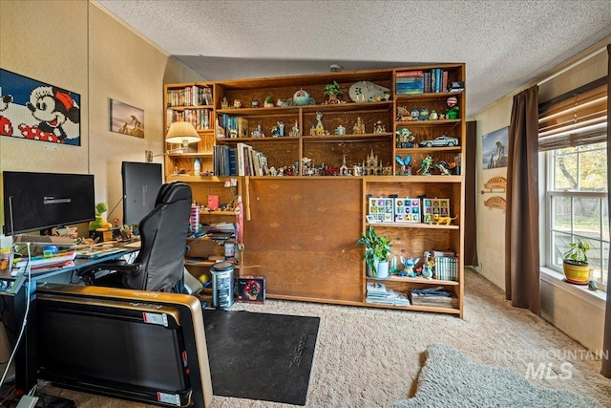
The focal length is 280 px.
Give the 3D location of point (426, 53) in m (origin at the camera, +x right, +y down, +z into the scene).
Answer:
(1.21, -1.50, 2.79)

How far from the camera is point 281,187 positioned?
3057mm

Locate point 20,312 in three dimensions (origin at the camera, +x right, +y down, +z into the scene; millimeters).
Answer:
(-1549, 591, 1510)

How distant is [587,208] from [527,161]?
675mm

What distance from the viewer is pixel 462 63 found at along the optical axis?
2.71 m

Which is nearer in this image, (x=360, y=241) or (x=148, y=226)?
(x=148, y=226)

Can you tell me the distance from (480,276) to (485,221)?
809 mm

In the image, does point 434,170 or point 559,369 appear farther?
point 434,170

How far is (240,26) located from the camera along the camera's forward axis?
2.39m

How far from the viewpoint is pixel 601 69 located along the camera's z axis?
218 centimetres

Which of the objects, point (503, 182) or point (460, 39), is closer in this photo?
point (460, 39)

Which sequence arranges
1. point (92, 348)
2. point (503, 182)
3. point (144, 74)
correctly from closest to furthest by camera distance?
point (92, 348), point (144, 74), point (503, 182)

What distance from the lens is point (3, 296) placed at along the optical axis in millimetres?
1666

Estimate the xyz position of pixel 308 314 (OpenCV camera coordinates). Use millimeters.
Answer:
(33, 1093, 2742)

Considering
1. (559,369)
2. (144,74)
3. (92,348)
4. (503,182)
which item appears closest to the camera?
(92,348)

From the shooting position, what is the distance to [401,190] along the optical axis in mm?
3020

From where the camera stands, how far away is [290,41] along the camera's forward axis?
8.56 feet

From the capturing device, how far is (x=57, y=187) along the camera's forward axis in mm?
1893

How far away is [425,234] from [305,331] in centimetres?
161

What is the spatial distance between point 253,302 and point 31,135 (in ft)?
7.47

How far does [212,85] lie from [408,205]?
253cm

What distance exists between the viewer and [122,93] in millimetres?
2604

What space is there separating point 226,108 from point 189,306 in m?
2.34
